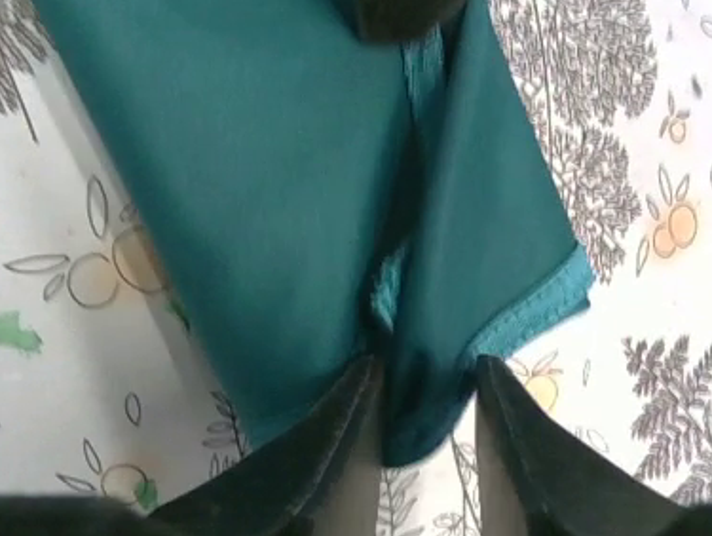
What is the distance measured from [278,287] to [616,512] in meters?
0.083

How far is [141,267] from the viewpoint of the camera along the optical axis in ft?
0.478

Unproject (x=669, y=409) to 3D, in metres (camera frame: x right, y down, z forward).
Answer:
(0.083, 0.038, 0.190)

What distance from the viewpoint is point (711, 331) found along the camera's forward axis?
193 mm

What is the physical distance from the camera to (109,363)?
0.145 meters

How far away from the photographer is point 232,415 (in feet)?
0.502

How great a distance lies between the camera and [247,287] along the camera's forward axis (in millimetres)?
140

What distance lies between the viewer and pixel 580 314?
0.179 metres

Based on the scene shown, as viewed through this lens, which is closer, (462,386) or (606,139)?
(462,386)

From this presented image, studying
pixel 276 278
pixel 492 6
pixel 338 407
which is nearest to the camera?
pixel 338 407

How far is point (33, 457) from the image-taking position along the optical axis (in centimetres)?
14.1

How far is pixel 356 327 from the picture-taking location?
0.146 metres

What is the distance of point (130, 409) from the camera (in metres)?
0.146

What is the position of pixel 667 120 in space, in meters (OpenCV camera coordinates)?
(0.080, -0.038, 0.185)

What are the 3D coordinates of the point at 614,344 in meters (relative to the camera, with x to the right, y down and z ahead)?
(0.065, 0.019, 0.183)

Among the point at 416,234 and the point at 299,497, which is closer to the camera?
the point at 299,497

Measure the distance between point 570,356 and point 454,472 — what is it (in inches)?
1.58

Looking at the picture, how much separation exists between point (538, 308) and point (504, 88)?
1.83 inches

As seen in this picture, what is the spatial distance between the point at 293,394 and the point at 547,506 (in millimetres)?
78

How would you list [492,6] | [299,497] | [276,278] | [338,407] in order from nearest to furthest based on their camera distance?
[299,497]
[338,407]
[276,278]
[492,6]

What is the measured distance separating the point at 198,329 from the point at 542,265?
71mm

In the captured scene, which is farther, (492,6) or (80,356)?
(492,6)

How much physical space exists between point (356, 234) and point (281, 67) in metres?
0.034
